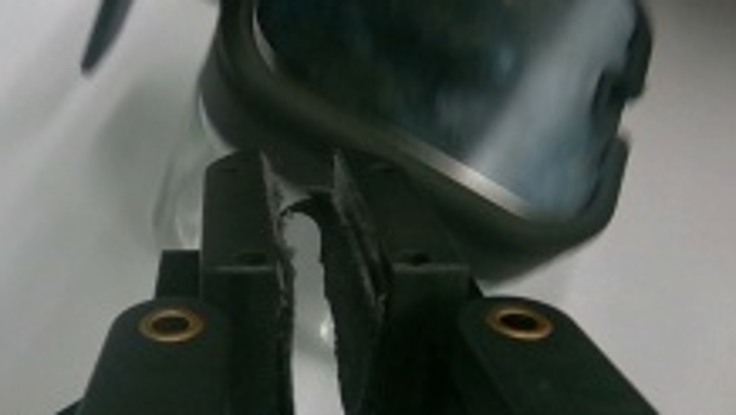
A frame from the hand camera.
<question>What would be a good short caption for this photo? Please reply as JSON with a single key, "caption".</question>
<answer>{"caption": "Dark gripper fingers in front of a glossy, dark-rimmed object on a pale surface"}</answer>
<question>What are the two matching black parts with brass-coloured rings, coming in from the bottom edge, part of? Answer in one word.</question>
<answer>Gripper</answer>
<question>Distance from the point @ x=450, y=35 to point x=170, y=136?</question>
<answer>About 9.8 centimeters.</answer>
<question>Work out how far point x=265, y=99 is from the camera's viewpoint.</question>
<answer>About 11.7 centimeters.</answer>
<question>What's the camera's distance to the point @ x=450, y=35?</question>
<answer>About 13.3 centimeters.</answer>
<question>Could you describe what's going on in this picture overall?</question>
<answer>A pair of dark gripper fingers with worn, ragged inner edges reaches in from the bottom of the view. Just beyond them is a dark-rimmed object with a glossy, bluish, reflective face, slightly blurred. The background is a plain pale grey-white surface.</answer>
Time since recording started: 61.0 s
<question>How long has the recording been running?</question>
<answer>The recording has been running for 61.0 seconds.</answer>
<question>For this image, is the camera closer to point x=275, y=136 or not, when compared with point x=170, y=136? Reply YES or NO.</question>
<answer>YES.</answer>
